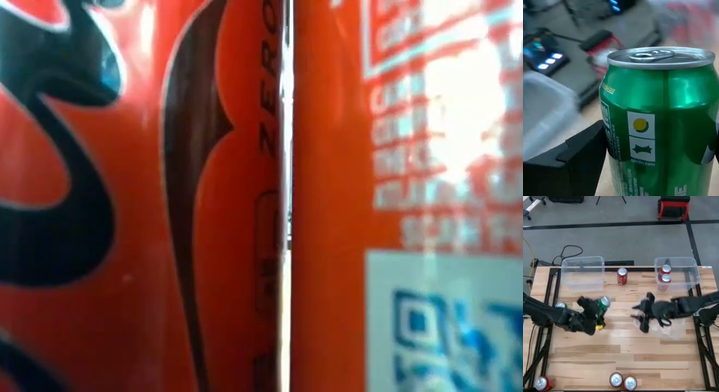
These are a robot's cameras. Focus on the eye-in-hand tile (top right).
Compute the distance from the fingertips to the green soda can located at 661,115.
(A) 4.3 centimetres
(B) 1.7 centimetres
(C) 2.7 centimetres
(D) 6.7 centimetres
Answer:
(A) 4.3 centimetres
